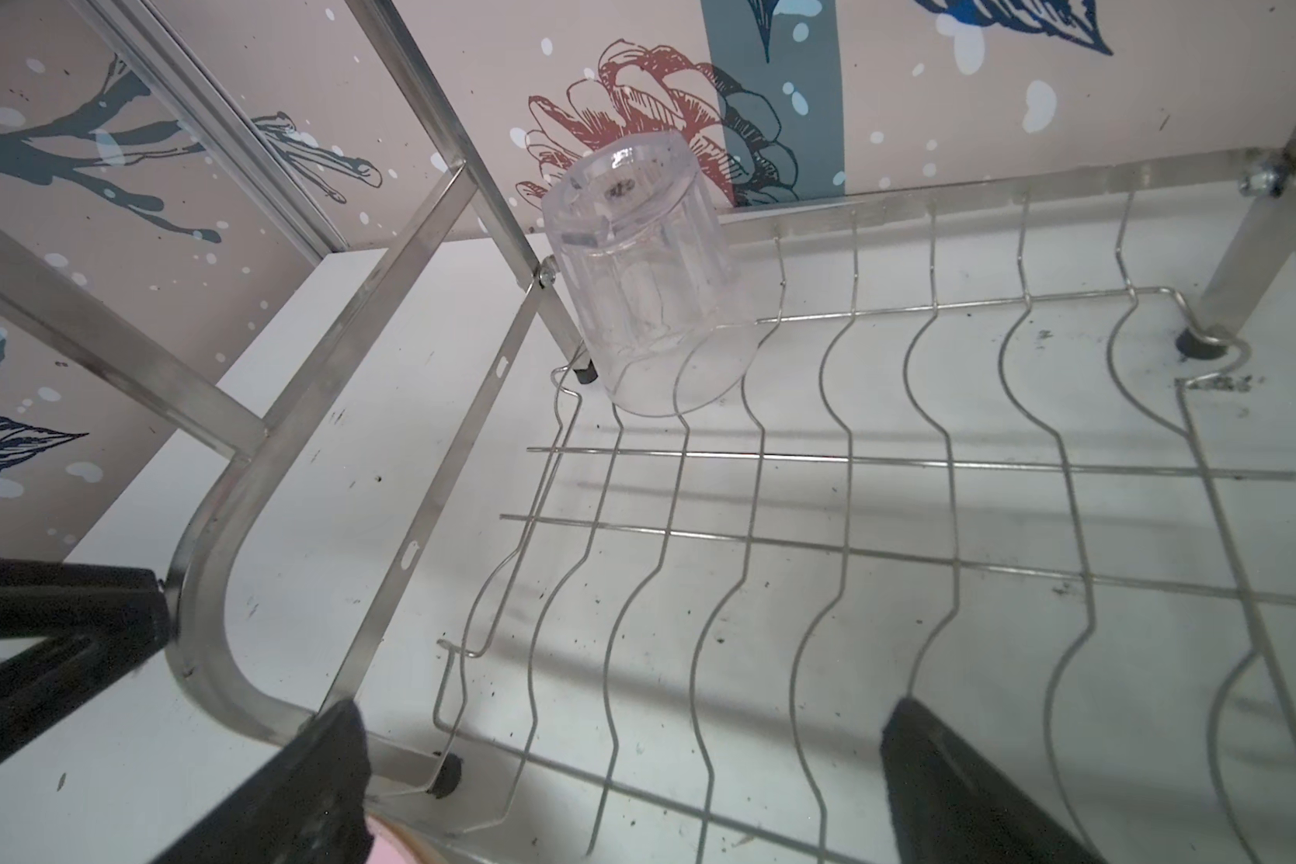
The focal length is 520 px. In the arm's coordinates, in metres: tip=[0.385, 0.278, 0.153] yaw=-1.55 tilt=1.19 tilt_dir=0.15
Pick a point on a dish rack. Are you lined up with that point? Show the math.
Dish rack: pixel (725, 563)
Going straight down, the gripper lands at: (744, 814)
Error right in the image ≈ 0.006 m, after correcting for the viewing angle (in raw pixels, the point is left of the landing spot)
Error up in the image ≈ 0.092 m
Image right, in the arm's axes = (cos(yaw), sin(yaw)) = (cos(-1.55), sin(-1.55)) = (0.021, -1.000)
Image up, in the arm's axes = (-sin(yaw), cos(yaw)) = (1.000, 0.021)
Move = error right × image right + error up × image up = 0.006 × (0.021, -1.000) + 0.092 × (1.000, 0.021) = (0.092, -0.004) m
New position = tip + move = (0.385, 0.278) + (0.092, -0.004) = (0.477, 0.274) m
Length of the move = √(0.092² + (-0.004)²) = 0.092 m
Lined up (within 0.02 m)? 0.092 ≥ 0.02, so no
